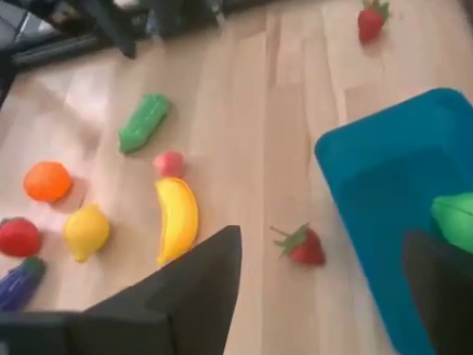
To push the blue tupperware seen at column 420, row 152 closer to the small red tomato seen at column 16, row 239, which way in the camera image should the gripper shove it, right or left?
Left
A list of the two items meant to run from left to right was accidentally written right to left. Which item heads that mistaken list, the strawberry seen at column 300, row 245 or the small red tomato seen at column 16, row 239?
The strawberry
Spin the picture a full turn in its own plane. Which side of the blue tupperware seen at column 420, row 152 is the strawberry seen at column 300, row 245 on then, left or right?
Left
